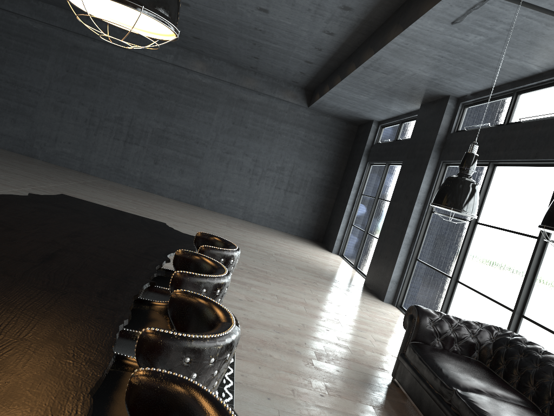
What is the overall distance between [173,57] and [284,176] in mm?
4785

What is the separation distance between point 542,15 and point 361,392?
393 centimetres

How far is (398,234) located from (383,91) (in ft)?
9.45

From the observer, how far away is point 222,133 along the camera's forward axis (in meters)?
14.4

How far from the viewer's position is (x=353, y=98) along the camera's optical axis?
11136 millimetres

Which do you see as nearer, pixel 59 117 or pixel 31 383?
pixel 31 383

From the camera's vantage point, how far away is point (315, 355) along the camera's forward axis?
4.77 m

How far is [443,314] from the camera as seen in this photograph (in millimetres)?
4709

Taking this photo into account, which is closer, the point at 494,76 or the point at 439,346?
the point at 439,346

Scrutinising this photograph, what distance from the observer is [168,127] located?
46.8 feet

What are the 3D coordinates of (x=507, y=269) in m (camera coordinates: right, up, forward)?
(2.78, -0.80, 5.77)

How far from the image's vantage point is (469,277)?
21.5ft

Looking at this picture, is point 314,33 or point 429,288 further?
point 314,33

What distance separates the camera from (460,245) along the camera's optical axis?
7042mm

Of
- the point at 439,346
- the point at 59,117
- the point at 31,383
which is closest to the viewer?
the point at 31,383

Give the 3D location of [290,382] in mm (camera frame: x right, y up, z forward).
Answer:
(110, -1478, 3966)

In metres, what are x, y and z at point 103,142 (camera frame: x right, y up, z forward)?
(-5.12, 1.80, 14.15)

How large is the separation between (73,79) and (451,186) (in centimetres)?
1287

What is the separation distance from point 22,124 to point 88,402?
14.8m

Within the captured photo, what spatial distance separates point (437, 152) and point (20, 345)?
8011 millimetres

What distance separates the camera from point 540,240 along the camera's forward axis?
524cm

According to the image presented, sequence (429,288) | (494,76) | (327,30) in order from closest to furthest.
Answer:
1. (494,76)
2. (429,288)
3. (327,30)

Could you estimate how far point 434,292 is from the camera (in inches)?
292
